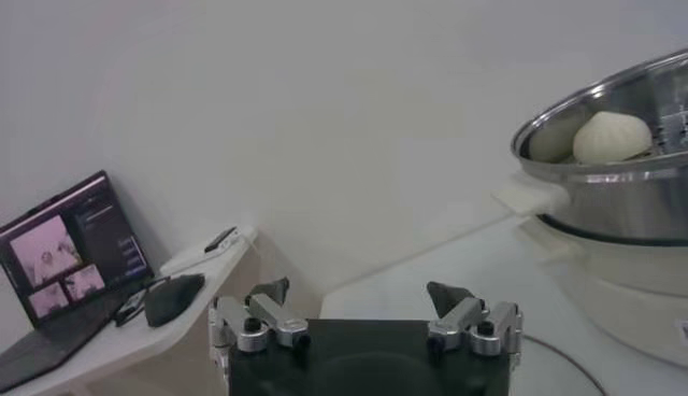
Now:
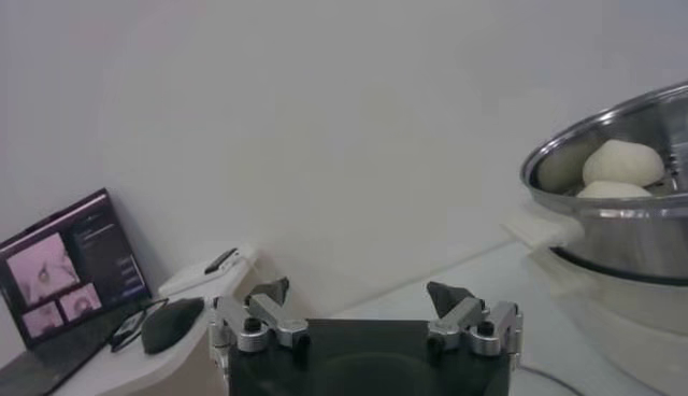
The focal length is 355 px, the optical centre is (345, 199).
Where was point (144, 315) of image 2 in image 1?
[147, 293]
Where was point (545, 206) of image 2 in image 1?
[534, 175]
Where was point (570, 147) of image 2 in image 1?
[560, 120]
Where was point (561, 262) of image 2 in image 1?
[547, 228]
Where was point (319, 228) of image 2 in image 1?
[317, 207]
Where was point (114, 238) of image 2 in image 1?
[115, 219]
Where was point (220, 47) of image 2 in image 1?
[214, 26]
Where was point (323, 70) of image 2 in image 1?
[317, 48]
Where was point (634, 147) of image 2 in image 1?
[624, 119]
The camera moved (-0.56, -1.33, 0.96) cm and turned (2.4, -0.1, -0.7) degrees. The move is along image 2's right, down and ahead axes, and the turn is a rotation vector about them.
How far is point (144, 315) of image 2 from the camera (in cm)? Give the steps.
Match in image 1: (147, 293)
Lens distortion: small
With the camera's turn undone = (147, 293) rotated by (-2.4, 0.1, 0.7) degrees = (144, 307)
Disparity in y = 307 − 315 = -8 px, too small to triangulate
Estimated depth ≈ 61.6 cm
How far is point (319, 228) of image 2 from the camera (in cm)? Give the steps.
Match in image 1: (317, 207)
Lens distortion: small
With the camera's turn undone = (317, 207) rotated by (-2.4, 0.1, 0.7) degrees = (317, 222)
Disparity in y = 222 − 228 = -6 px, too small to triangulate
Estimated depth ≈ 71.5 cm
